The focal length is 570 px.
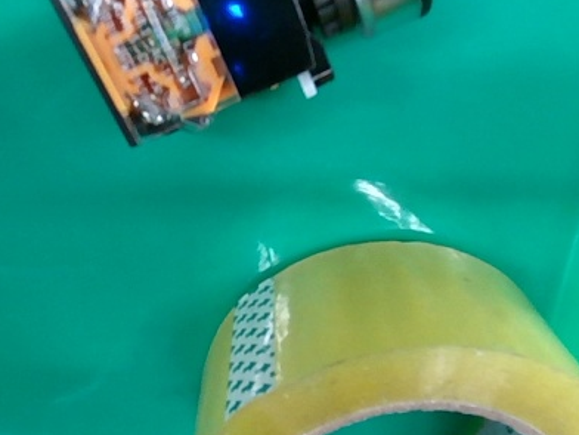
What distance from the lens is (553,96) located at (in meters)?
0.15

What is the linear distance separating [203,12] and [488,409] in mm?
97

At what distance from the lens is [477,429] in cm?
18.0

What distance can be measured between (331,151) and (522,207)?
0.184 feet

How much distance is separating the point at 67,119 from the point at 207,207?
0.04 m

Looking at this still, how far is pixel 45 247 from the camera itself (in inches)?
5.95

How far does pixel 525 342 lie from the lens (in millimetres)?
120

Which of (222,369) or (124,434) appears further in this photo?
(124,434)

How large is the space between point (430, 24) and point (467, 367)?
3.13 inches

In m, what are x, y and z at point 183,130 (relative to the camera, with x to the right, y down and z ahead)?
(-0.026, -0.021, 0.143)

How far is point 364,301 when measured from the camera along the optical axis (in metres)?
0.13

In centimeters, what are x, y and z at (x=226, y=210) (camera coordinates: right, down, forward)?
(-1.7, -0.2, 15.2)

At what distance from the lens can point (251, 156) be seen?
0.485 ft

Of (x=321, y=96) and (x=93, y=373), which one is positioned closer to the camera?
(x=321, y=96)

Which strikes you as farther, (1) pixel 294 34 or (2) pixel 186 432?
(2) pixel 186 432

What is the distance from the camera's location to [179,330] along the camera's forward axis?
16.5 cm

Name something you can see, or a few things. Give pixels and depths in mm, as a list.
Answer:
- tape (420,352): 112 mm

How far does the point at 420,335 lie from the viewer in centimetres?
11.5
